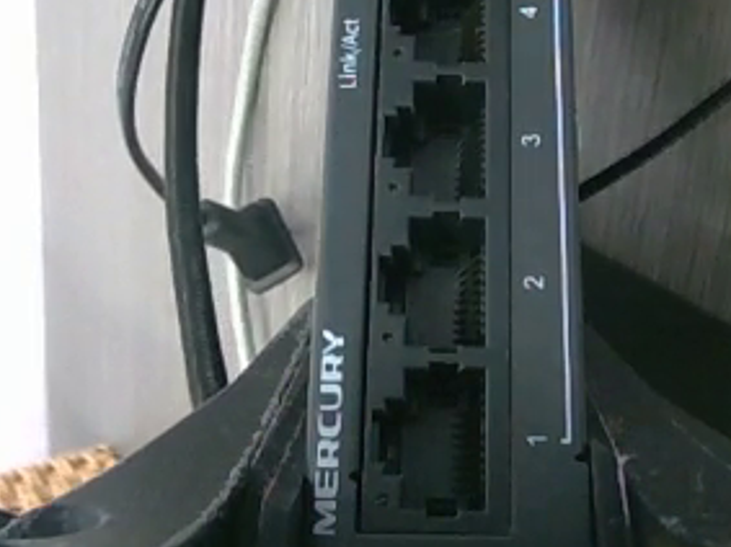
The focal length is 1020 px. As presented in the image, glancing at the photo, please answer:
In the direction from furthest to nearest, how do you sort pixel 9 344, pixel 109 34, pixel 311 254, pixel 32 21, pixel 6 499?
pixel 9 344, pixel 32 21, pixel 6 499, pixel 109 34, pixel 311 254

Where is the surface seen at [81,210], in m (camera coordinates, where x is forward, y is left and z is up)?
(0.539, 0.145, 0.033)

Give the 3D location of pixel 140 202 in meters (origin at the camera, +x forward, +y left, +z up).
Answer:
(0.462, 0.099, 0.032)

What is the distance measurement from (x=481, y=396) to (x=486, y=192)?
0.070 feet

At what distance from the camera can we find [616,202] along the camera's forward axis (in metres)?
0.212

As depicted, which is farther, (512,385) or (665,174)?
(665,174)

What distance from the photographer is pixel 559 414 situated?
0.097 metres

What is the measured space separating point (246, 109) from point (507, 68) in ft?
0.827

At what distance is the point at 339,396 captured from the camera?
0.324ft

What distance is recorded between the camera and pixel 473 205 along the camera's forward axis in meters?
0.106

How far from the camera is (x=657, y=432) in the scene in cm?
9.3

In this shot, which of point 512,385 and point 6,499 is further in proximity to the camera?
point 6,499

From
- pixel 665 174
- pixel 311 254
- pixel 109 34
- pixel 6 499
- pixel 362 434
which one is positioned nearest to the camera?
pixel 362 434

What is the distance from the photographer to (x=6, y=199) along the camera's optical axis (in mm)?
601

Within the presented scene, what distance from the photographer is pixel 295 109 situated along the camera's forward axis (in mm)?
326

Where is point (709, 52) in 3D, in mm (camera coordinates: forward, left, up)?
(185, -65, 42)

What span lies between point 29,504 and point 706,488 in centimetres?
48.3

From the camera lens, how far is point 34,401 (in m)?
0.668

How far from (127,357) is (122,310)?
0.023 meters

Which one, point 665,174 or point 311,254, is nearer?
point 665,174

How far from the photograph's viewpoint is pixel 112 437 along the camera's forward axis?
21.81 inches
